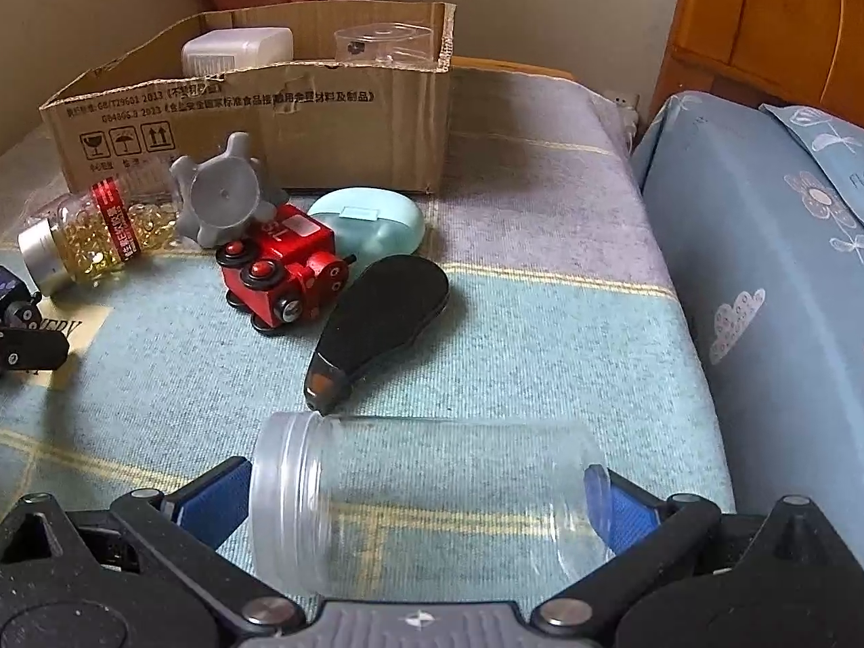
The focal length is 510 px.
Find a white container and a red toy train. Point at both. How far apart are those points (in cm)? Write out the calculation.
White container: pixel (216, 53), depth: about 35.0 cm
Red toy train: pixel (284, 273), depth: about 19.4 cm
Gap across the image: about 24.9 cm
Depth gap = 35.0 - 19.4 = 15.6 cm
Straight-line distance = sqrt(gap across the image^2 + depth gap^2) = sqrt(24.9^2 + 15.6^2) = 29.4 cm
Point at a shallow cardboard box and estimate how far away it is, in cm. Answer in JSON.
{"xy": [325, 123], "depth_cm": 24.1}
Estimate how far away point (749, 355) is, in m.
0.514
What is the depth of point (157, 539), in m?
0.071
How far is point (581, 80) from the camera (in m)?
1.028
